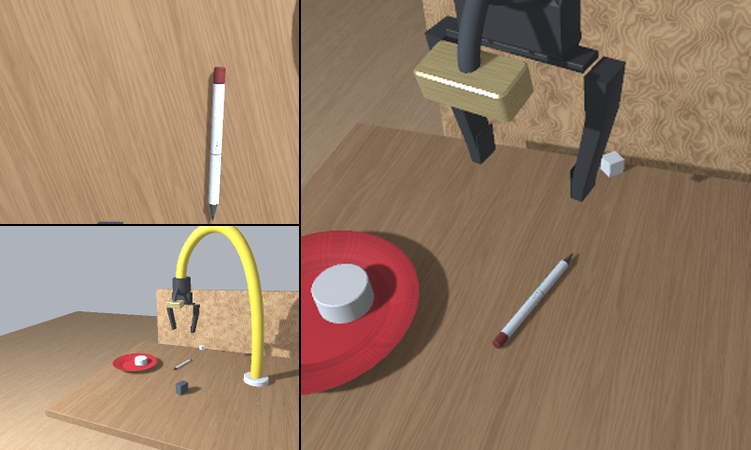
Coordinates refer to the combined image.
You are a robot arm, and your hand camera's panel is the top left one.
The distance of pixel column 109, row 36 from the pen at column 216, row 137 is about 0.125 meters.
The picture puts the pen at column 216, row 137 at a depth of 0.265 meters.
The distance from pixel column 24, row 114 to pixel column 186, row 167 is 0.154 meters.
The distance from the camera to pixel column 186, row 167 is 0.283 meters.
The range from the camera to pixel column 103, row 211 is 0.304 meters.
The depth of pixel column 24, row 114 is 0.306 meters.
Measured from the camera, pixel column 247, row 103 is 0.266 meters away.
